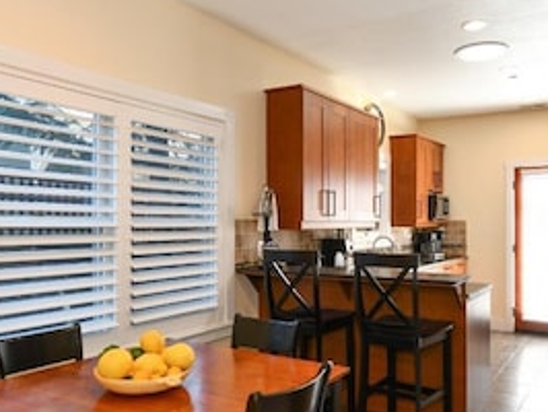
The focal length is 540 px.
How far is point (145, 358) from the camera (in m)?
1.862
